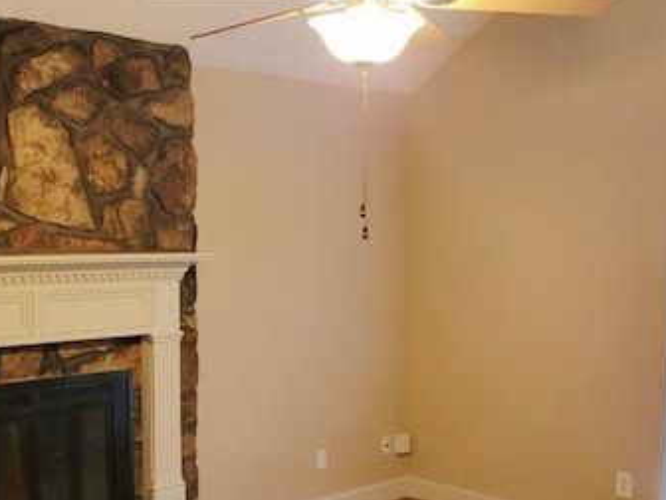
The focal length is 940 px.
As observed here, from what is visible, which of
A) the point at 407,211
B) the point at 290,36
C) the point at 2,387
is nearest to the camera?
the point at 2,387

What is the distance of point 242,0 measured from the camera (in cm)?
421

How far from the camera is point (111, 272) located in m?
3.91

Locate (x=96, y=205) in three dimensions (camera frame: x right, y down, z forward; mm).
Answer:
(-1009, -189, 3997)

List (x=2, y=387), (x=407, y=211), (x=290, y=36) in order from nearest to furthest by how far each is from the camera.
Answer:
(x=2, y=387)
(x=290, y=36)
(x=407, y=211)

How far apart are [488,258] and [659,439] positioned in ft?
4.26

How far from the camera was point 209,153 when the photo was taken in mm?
4531

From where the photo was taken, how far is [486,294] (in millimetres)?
5250

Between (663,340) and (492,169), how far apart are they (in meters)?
1.30

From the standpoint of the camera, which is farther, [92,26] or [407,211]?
[407,211]

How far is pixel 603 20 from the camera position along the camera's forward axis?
185 inches

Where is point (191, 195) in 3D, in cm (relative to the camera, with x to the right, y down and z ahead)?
(-66, -25, 436)

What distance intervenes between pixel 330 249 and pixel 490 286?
91 centimetres

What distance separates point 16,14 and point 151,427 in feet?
5.90

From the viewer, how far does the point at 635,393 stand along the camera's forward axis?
4656 mm

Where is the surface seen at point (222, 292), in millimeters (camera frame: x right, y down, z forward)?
(-543, 211, 4629)

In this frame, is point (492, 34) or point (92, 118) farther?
point (492, 34)

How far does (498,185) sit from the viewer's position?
5183 mm

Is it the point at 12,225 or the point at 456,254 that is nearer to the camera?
the point at 12,225

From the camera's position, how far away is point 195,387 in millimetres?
4392

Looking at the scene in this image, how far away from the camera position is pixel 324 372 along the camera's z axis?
5.14 meters

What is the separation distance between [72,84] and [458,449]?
296cm

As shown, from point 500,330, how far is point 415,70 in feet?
4.98
